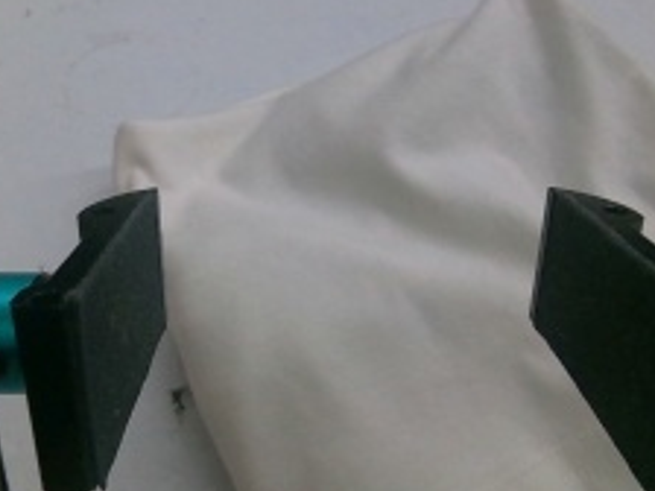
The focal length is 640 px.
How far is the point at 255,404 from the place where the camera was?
0.471ft

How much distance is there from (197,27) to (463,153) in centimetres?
13.8

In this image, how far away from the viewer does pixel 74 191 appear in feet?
0.67

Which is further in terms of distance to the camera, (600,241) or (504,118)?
(504,118)

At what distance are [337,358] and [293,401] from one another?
0.01 metres

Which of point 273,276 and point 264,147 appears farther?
point 264,147

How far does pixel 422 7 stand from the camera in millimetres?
286

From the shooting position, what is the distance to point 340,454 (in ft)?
0.45

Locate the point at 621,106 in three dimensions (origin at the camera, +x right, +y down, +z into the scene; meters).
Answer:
(0.085, -0.040, 0.186)

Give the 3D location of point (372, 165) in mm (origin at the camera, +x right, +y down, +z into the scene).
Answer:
(12, -22, 176)

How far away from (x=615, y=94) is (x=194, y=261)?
5.10 inches

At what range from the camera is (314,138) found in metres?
0.18

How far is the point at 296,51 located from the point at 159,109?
0.06 meters

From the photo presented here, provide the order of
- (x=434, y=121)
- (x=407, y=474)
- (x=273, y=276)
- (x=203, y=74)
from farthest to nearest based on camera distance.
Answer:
(x=203, y=74) → (x=434, y=121) → (x=273, y=276) → (x=407, y=474)

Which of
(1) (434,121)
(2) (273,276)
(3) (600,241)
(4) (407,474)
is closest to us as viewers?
(3) (600,241)

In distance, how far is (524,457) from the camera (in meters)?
0.14

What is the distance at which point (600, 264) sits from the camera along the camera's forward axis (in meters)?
0.09

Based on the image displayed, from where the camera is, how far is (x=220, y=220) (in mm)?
171

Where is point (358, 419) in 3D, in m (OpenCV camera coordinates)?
(0.007, 0.038, 0.141)

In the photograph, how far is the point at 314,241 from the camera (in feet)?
0.54

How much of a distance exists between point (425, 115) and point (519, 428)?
8.8 centimetres

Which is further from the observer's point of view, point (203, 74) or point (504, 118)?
point (203, 74)

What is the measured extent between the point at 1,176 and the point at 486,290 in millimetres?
158
